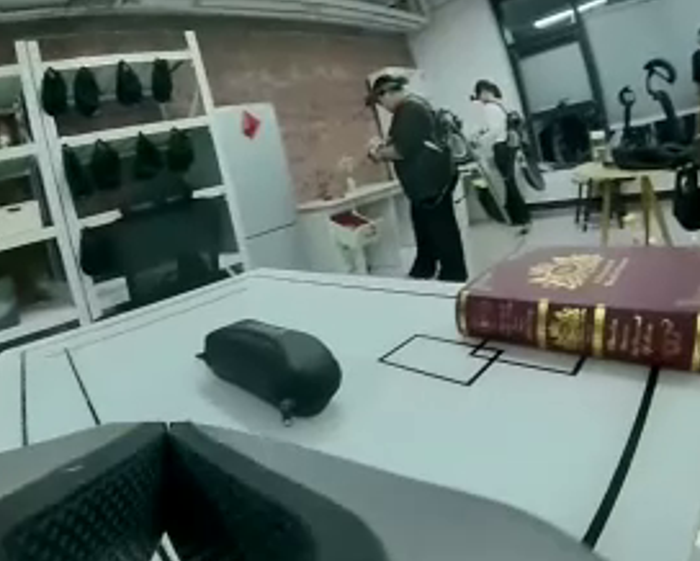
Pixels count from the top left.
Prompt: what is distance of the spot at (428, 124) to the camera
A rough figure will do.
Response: 256 centimeters, roughly.

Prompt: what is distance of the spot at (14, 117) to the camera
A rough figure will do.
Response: 160 centimeters, roughly.

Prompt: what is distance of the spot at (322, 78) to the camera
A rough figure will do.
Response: 374 centimeters, roughly.

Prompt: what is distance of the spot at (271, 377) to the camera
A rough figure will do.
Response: 31 centimeters, roughly.

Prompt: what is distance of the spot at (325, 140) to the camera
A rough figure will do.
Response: 374 centimeters, roughly.

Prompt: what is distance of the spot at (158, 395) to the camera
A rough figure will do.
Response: 36 centimeters, roughly.

